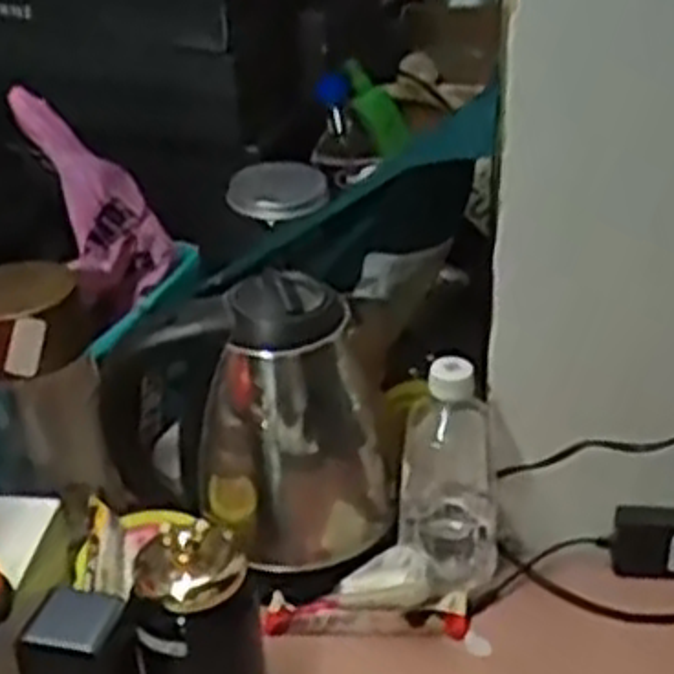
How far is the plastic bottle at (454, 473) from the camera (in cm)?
85.9
